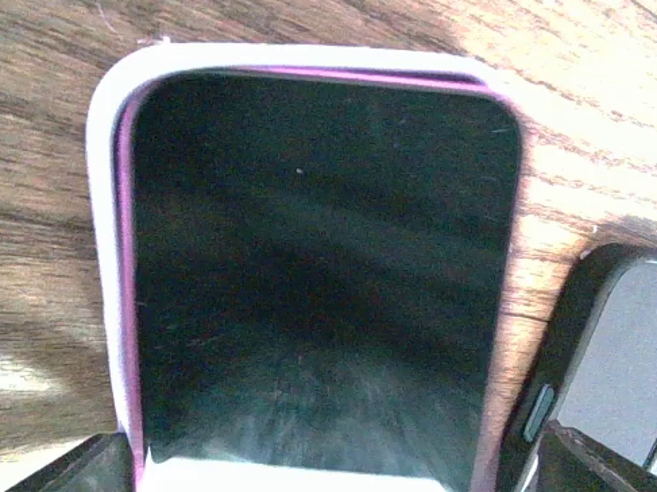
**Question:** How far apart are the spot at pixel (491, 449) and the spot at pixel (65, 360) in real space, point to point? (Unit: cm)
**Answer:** 12.6 cm

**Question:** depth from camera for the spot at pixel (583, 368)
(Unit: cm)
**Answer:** 14.7 cm

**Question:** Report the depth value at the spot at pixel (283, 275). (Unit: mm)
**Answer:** 102 mm

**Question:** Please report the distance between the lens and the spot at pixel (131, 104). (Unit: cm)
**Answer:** 8.4 cm

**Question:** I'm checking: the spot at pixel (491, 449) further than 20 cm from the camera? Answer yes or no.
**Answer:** no

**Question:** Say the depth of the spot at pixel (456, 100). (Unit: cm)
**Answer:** 10.5 cm

